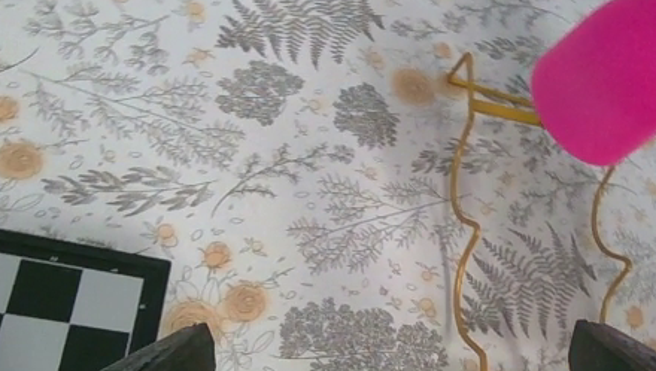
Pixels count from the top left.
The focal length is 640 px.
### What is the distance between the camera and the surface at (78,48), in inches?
The camera is 19.8 inches from the surface at (78,48).

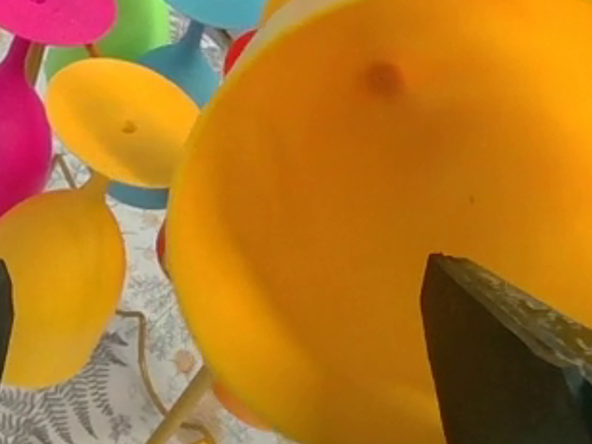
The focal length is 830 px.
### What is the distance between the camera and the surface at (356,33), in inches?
The camera is 5.9 inches from the surface at (356,33).

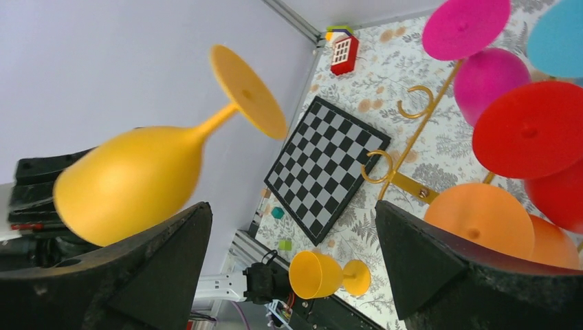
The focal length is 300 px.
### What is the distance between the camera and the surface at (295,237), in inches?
The camera is 32.1 inches from the surface at (295,237).

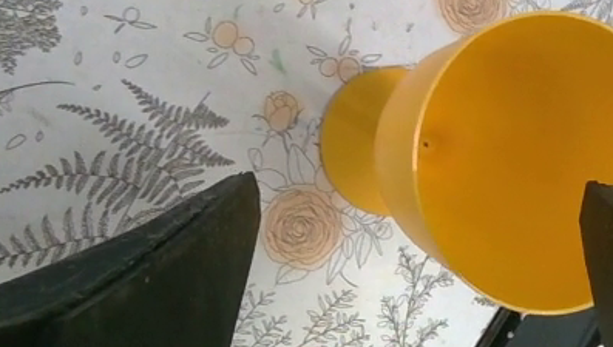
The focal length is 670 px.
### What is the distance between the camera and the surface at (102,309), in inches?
The camera is 3.5 inches from the surface at (102,309).

